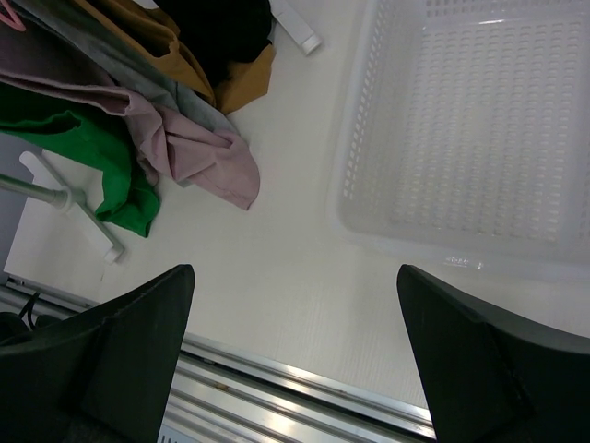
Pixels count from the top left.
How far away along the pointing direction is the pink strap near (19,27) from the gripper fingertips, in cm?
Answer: Approx. 23.3 centimetres.
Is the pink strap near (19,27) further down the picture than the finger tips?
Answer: No.
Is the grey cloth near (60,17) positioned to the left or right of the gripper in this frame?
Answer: Confirmed: left.
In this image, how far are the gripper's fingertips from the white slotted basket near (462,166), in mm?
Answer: roughly 340 millimetres
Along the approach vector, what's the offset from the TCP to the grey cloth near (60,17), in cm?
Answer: 31.1 centimetres or so.
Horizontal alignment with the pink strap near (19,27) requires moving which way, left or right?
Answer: That's left.
